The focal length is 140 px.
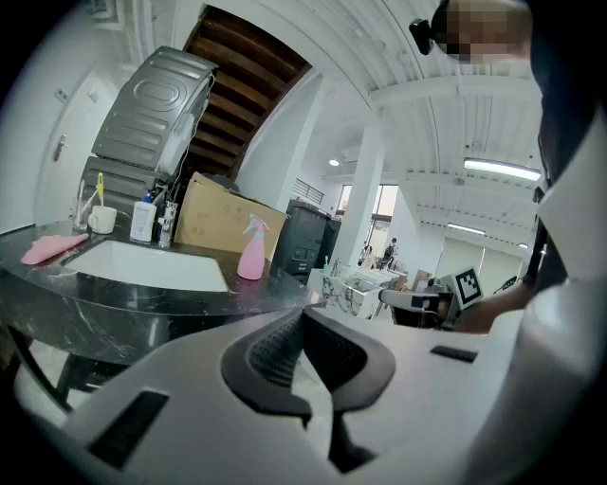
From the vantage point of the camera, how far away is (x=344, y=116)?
2364 mm

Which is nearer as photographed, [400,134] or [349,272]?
[349,272]

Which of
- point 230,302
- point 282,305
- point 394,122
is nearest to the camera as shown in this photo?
point 230,302

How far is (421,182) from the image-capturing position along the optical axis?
2.46m

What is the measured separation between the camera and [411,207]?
3805 millimetres

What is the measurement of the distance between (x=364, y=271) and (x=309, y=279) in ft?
3.52

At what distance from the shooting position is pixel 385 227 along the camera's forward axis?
511.7 centimetres

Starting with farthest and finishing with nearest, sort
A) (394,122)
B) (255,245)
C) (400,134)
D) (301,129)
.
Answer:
(400,134)
(394,122)
(301,129)
(255,245)

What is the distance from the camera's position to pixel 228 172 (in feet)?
7.19

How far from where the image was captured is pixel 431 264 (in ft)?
14.20

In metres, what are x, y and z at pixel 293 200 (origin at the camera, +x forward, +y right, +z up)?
(1.323, -0.094, 0.392)

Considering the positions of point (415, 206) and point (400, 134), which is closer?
point (400, 134)

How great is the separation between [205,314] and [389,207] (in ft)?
19.55

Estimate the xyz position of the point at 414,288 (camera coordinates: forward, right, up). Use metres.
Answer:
(4.710, 4.447, -1.882)

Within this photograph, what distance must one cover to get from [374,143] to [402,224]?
4729 mm

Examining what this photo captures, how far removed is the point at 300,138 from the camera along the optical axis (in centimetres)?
101.6

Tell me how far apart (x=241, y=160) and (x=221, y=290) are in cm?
278.6

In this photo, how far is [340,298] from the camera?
2.887 ft

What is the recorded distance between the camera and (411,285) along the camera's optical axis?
4.71m

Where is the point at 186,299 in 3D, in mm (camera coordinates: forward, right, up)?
(230, -237, -119)

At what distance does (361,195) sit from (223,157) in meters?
2.16

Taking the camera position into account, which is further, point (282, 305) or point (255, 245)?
point (255, 245)

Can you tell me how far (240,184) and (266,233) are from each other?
1.74 m
